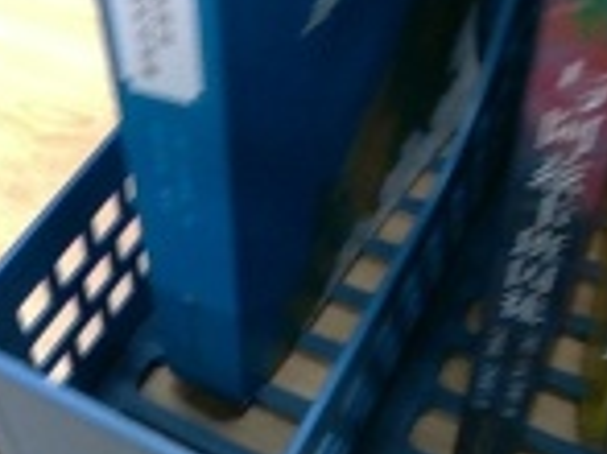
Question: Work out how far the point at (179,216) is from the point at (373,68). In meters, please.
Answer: Around 0.081m, point to point.

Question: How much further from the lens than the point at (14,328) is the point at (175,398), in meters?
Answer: 0.064m farther.

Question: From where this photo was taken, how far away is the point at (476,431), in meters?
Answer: The camera is 0.239m from the point at (476,431).

